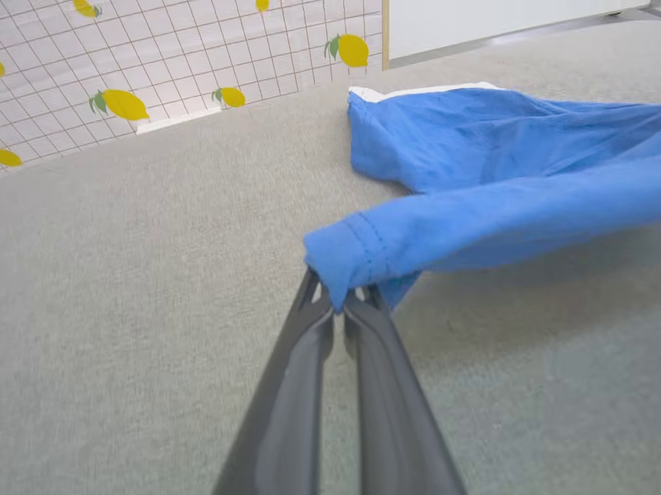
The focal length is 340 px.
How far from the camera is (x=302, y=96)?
0.40m

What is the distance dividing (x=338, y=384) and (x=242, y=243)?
12.3cm

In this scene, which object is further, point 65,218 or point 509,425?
point 65,218

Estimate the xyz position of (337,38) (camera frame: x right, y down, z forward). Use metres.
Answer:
(0.016, -0.528, 0.822)

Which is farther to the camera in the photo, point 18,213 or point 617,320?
point 18,213

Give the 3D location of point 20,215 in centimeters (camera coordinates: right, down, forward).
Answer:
(-30.5, -3.1, 31.2)

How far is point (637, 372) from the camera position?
181mm

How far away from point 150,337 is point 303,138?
0.22 meters

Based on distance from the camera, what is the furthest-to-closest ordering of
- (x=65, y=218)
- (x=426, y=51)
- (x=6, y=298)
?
1. (x=426, y=51)
2. (x=65, y=218)
3. (x=6, y=298)

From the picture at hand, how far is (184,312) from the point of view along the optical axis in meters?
0.22

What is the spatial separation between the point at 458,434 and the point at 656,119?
256mm

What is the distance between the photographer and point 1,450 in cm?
17.9

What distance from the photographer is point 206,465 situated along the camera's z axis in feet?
0.56

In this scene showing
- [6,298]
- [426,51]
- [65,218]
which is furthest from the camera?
[426,51]

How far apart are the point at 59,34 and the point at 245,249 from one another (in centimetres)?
79.0

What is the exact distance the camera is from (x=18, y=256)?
272 millimetres

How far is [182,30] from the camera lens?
71.6 centimetres

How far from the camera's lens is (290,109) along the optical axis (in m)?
0.38

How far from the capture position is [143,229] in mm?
269

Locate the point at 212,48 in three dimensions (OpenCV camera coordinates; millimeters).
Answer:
(-278, -470, 759)

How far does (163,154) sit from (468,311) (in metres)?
0.32

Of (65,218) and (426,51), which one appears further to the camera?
(426,51)

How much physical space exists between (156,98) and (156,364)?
817 mm
